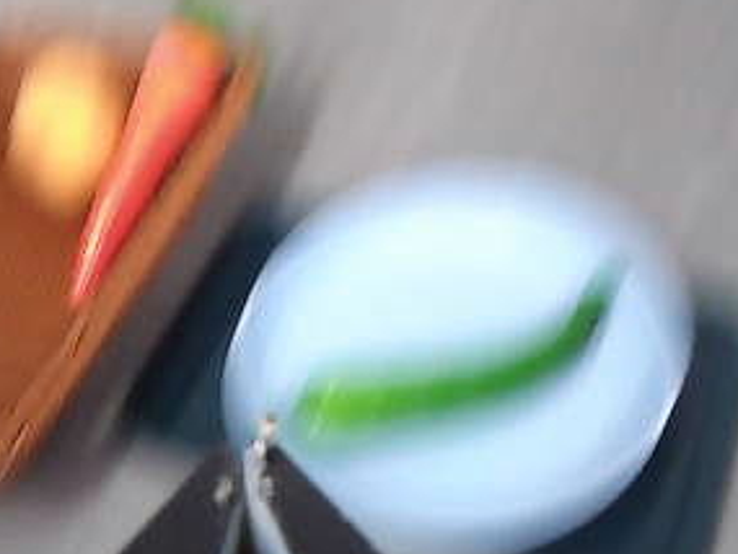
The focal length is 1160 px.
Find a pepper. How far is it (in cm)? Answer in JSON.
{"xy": [343, 402], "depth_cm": 51.9}
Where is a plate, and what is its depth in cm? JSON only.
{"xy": [441, 260], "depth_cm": 57.7}
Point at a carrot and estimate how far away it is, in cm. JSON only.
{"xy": [182, 73], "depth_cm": 60.3}
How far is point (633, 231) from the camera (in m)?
0.58
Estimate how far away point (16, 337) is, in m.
0.59
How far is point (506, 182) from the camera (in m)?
0.62
